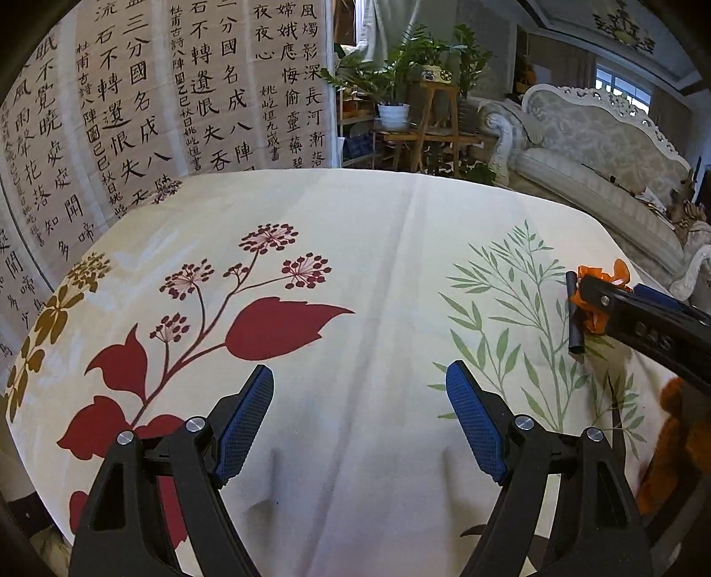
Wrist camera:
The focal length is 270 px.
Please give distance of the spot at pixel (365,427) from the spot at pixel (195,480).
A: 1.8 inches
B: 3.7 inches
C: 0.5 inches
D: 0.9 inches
B
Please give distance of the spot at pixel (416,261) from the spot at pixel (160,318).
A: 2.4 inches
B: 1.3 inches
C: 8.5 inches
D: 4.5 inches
C
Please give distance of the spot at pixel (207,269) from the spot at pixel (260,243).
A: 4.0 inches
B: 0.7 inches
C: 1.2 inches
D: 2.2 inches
D
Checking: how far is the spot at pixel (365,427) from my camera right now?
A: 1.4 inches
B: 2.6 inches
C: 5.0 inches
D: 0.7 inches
C
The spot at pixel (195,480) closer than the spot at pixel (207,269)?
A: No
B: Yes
B
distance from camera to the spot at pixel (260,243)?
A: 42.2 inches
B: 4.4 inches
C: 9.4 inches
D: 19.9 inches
C
